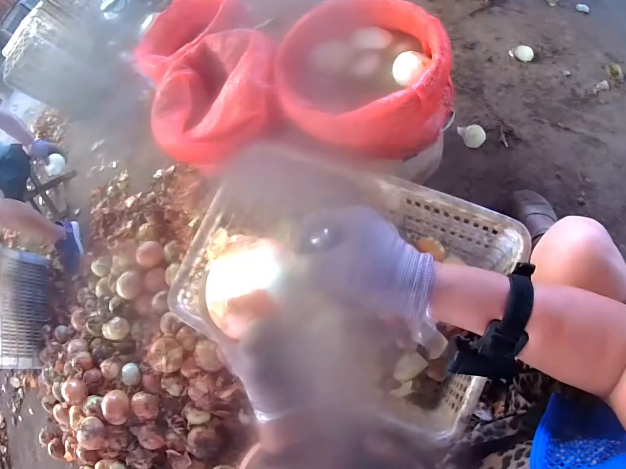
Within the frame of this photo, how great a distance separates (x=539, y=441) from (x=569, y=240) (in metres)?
0.192

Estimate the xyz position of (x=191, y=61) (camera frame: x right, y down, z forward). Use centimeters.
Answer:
(-27.2, -39.3, 72.7)

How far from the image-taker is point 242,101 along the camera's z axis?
593mm

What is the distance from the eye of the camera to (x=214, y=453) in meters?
0.790

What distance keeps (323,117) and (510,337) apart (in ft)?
1.437

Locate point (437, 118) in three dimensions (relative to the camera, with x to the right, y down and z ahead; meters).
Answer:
(0.224, -0.213, 0.615)

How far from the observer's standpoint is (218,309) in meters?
0.302

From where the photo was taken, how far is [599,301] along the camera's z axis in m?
0.225

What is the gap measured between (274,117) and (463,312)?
46.7 centimetres

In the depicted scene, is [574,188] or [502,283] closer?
[502,283]

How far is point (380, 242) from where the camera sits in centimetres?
27.9

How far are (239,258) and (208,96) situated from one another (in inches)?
20.19

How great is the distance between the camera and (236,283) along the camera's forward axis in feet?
0.986

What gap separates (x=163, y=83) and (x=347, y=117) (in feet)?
1.456

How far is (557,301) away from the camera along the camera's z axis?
0.773ft

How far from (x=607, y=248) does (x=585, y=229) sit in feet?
0.102

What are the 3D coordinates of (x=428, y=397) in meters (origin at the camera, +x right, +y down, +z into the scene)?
(0.239, 0.332, 0.673)

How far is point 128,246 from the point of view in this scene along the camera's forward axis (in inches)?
38.20

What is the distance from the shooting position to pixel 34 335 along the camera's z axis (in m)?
1.162
